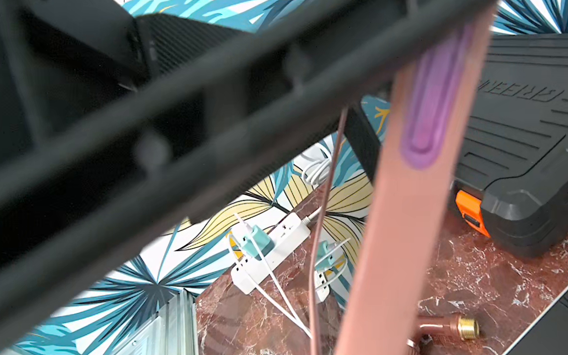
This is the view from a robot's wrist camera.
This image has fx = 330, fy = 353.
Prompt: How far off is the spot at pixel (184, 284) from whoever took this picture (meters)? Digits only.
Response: 0.768

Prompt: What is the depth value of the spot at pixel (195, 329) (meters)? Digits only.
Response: 0.640

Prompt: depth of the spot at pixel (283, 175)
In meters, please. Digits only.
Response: 0.750

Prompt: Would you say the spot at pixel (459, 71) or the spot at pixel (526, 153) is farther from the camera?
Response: spot at pixel (526, 153)

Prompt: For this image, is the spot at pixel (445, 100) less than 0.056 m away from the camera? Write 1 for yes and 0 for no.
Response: 1

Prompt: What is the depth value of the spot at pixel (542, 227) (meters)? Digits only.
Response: 0.292

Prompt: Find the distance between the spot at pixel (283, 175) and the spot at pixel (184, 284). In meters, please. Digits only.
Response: 0.318

